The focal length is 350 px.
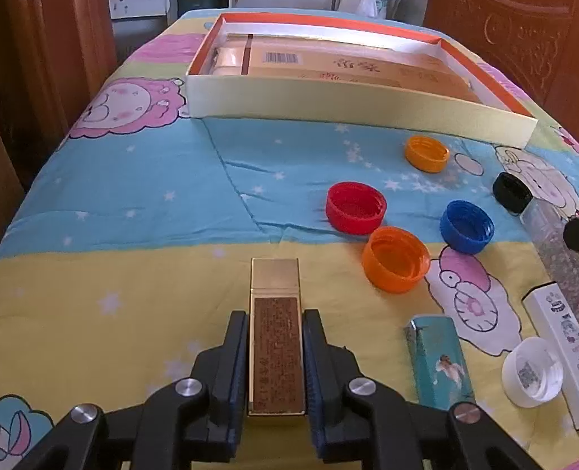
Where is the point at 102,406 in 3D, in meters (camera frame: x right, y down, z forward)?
(-0.066, 0.061, 0.098)

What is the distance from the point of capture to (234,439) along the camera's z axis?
0.068 meters

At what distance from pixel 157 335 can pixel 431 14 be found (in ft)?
4.266

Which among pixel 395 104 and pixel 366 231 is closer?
pixel 366 231

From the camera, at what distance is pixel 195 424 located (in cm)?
7.0

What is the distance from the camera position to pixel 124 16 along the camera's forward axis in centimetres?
136.6

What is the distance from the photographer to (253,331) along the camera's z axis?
10.8cm

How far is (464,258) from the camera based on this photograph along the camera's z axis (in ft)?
0.534

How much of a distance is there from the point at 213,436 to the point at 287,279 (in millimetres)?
64

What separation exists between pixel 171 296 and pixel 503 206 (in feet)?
0.673

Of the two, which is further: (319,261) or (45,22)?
(45,22)

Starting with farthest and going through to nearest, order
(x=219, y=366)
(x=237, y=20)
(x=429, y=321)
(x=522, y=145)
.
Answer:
(x=237, y=20), (x=522, y=145), (x=429, y=321), (x=219, y=366)

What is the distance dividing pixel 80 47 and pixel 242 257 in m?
0.264

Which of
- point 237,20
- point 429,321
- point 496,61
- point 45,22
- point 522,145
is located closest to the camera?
point 429,321

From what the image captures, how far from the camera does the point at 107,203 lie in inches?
6.52

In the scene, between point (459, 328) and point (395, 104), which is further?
point (395, 104)

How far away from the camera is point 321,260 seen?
0.505 ft

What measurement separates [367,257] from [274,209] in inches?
2.15

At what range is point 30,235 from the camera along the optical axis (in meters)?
0.144

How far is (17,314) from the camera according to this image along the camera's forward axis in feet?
0.377

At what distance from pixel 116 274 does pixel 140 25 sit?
2006 mm

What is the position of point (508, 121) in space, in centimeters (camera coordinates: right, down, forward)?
(18.8, -9.6, 24.0)

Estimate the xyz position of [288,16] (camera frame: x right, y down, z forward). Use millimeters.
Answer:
(1, -272, 368)
